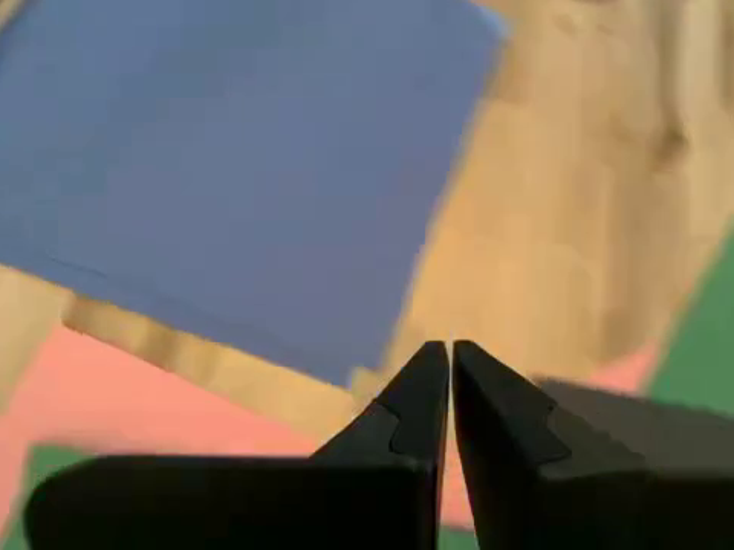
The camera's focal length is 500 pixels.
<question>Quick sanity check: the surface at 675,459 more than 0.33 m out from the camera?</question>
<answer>No.</answer>
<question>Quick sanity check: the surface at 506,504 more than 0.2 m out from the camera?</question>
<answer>No.</answer>
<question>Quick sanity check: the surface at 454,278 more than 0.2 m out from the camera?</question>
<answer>Yes.</answer>
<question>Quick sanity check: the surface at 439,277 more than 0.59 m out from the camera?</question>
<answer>No.</answer>
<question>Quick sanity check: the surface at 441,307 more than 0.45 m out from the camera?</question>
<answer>No.</answer>
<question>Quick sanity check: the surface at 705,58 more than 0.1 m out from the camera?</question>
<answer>Yes.</answer>
